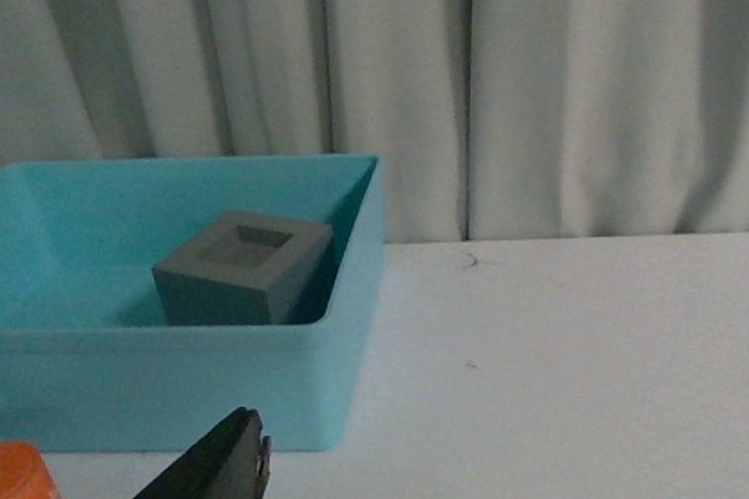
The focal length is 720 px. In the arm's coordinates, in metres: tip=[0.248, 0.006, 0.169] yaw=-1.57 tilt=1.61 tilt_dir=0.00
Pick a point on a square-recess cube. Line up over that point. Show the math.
Square-recess cube: at (250, 270)
Spot straight below the gripper: below the image
Error right in the image ≈ -0.156 m
Error up in the image ≈ 0.339 m
Image right, in the arm's axes = (cos(yaw), sin(yaw)) = (cos(-1.57), sin(-1.57)) = (0.001, -1.000)
Image up, in the arm's axes = (-sin(yaw), cos(yaw)) = (1.000, 0.001)
Move = error right * image right + error up * image up = -0.156 * (0.001, -1.000) + 0.339 * (1.000, 0.001) = (0.339, 0.156) m
Goal = tip + move = (0.248, 0.006) + (0.339, 0.156) = (0.587, 0.162) m
Distance to move = sqrt(0.339^2 + 0.156^2) = 0.373 m
Lined up before moving (within 0.02 m)? 0.373 >= 0.02, so no
